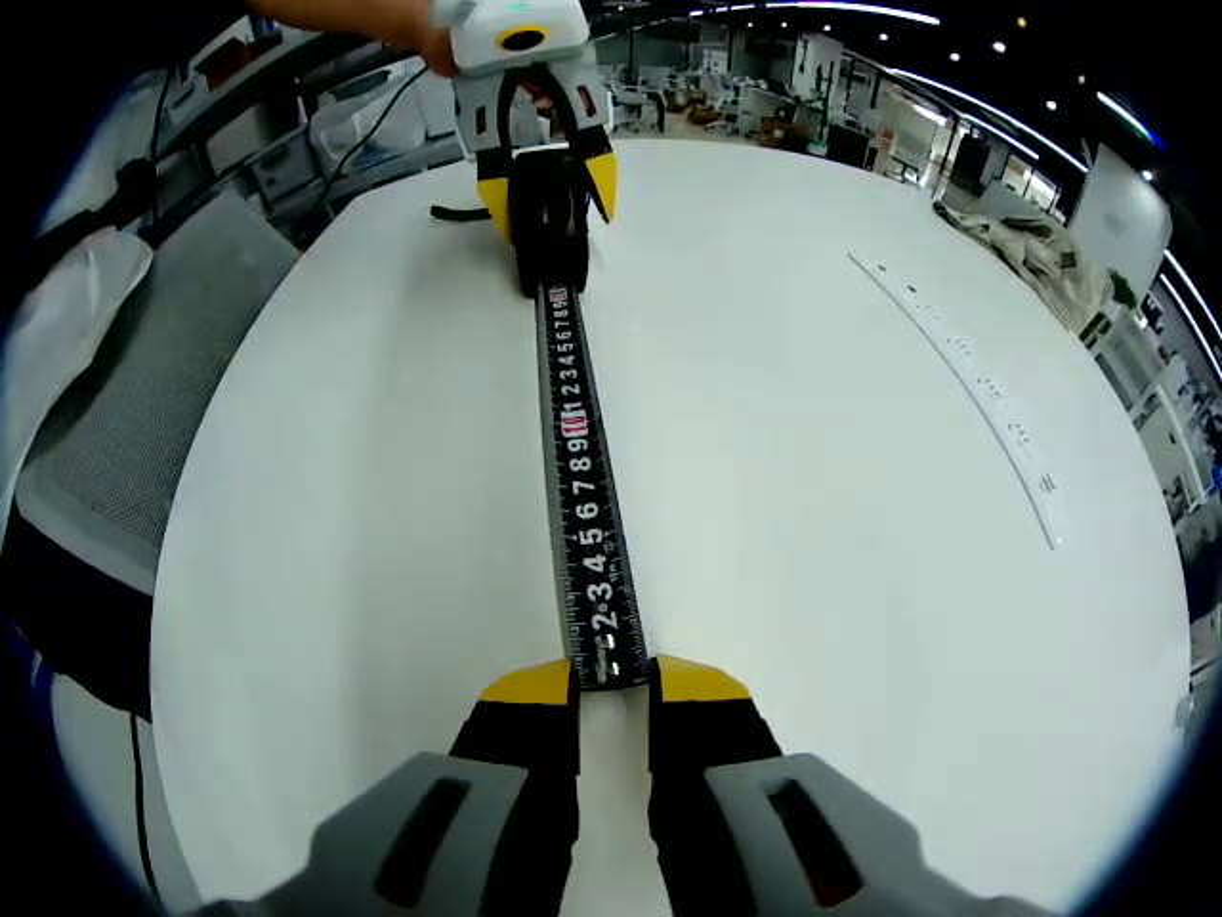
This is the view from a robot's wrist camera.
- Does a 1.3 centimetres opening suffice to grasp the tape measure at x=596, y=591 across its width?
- nope
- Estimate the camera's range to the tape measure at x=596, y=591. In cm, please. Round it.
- It's about 13 centimetres away.
